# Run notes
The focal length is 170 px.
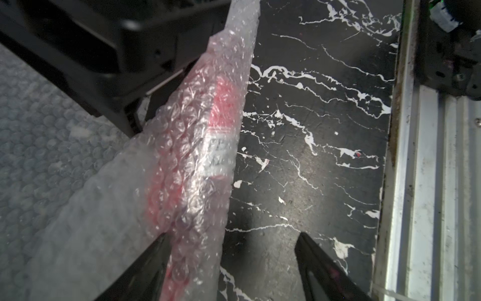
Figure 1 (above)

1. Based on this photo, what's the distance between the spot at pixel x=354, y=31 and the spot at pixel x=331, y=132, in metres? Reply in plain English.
In the real scene, the spot at pixel x=354, y=31 and the spot at pixel x=331, y=132 are separated by 0.132 metres, point to point.
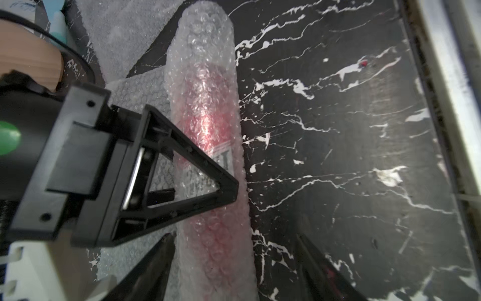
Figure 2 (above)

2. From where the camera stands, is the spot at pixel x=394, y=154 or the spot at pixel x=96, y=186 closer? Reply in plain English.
The spot at pixel x=394, y=154 and the spot at pixel x=96, y=186 differ in depth, and the closer of them is the spot at pixel x=96, y=186.
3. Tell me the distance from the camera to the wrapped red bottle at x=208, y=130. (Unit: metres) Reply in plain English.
From the viewpoint of this photo, the wrapped red bottle at x=208, y=130 is 0.133 metres away.
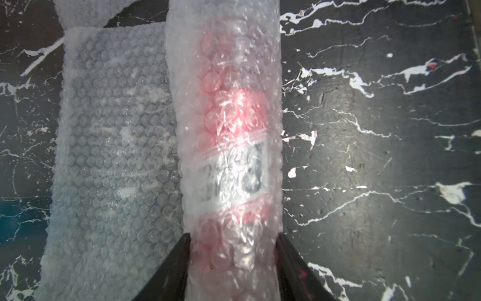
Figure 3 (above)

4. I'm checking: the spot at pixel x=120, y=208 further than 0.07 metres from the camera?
yes
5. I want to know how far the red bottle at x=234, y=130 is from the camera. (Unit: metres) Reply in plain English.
The distance from the camera to the red bottle at x=234, y=130 comes out to 0.084 metres.
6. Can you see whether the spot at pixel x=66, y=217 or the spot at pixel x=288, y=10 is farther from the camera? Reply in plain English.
Of the spot at pixel x=66, y=217 and the spot at pixel x=288, y=10, the one farther from the camera is the spot at pixel x=66, y=217.
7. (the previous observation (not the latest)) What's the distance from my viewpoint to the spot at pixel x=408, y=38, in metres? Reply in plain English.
The estimated depth of the spot at pixel x=408, y=38 from the camera is 0.127 metres.
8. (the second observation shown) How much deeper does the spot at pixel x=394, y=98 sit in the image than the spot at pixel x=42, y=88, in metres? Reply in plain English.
The distance from the camera to the spot at pixel x=394, y=98 exceeds that to the spot at pixel x=42, y=88 by 0.034 metres.
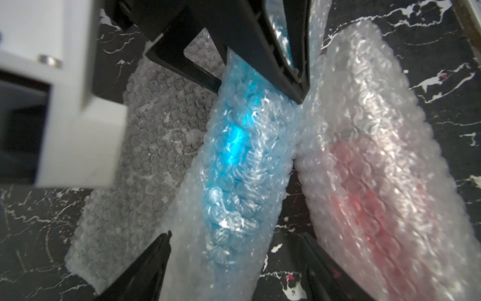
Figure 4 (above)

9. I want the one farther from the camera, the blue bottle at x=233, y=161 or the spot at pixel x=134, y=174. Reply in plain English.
Checking the blue bottle at x=233, y=161 against the spot at pixel x=134, y=174, the farther from the camera turns out to be the spot at pixel x=134, y=174.
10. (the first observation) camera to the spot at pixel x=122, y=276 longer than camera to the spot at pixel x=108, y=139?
no
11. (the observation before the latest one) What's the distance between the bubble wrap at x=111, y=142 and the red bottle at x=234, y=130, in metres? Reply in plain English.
Between the bubble wrap at x=111, y=142 and the red bottle at x=234, y=130, the distance is 0.151 metres.
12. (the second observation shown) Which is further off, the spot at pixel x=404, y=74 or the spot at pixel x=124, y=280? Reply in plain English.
Of the two, the spot at pixel x=404, y=74 and the spot at pixel x=124, y=280, the farther is the spot at pixel x=404, y=74.
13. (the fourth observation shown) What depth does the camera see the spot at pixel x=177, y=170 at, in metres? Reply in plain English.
The distance from the camera to the spot at pixel x=177, y=170 comes out to 0.169 metres.
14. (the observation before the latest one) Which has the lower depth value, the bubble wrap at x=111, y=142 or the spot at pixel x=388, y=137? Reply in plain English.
Of the spot at pixel x=388, y=137 and the bubble wrap at x=111, y=142, the one nearer the lens is the spot at pixel x=388, y=137.
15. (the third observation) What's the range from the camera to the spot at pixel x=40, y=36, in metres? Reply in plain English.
From the lens, the spot at pixel x=40, y=36 is about 0.203 metres away.
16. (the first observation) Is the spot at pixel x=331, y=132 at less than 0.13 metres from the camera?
no
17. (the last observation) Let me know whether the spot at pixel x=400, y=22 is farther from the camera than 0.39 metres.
no
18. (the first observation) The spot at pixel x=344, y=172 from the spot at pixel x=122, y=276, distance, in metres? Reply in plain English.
The straight-line distance between the spot at pixel x=344, y=172 and the spot at pixel x=122, y=276 is 0.181 metres.
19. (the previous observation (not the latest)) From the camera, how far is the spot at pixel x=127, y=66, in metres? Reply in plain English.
The z-distance from the camera to the spot at pixel x=127, y=66 is 0.174 metres.
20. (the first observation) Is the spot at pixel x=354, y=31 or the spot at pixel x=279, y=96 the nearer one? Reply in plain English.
Between the spot at pixel x=354, y=31 and the spot at pixel x=279, y=96, the one more in the foreground is the spot at pixel x=279, y=96.
